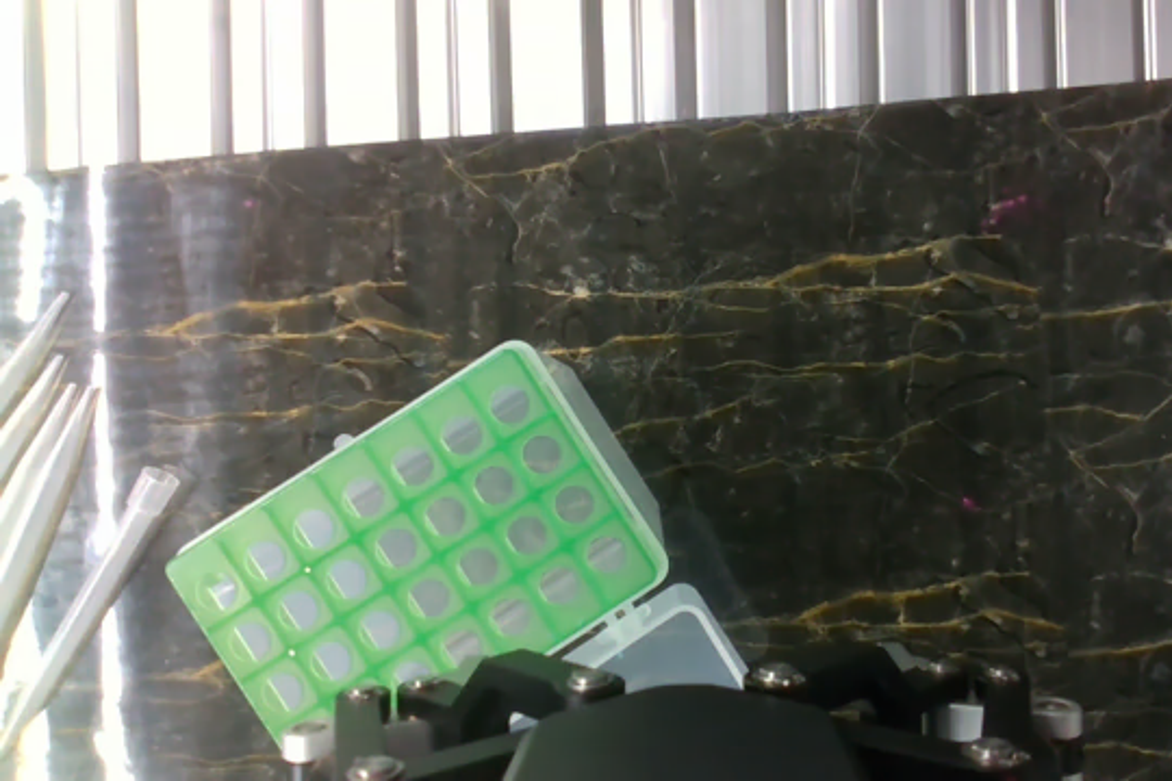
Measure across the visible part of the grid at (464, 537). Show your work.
Physical size ~ 12.3 cm
Edges: (236, 681), (596, 454)
Size in the image = sqrt((596 - 236)**2 + (681 - 454)**2) = 426 px
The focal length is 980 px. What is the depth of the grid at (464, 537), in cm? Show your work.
Depth = focal length * physical size / size in the image = 980 * 12.3 / 426 = 28.3 cm
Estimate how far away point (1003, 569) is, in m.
0.423
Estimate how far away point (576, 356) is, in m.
0.420
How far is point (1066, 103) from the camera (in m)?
0.424
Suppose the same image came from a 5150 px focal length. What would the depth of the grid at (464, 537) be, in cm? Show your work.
Depth = focal length * physical size / size in the image = 5150 * 12.3 / 426 = 148.7 cm
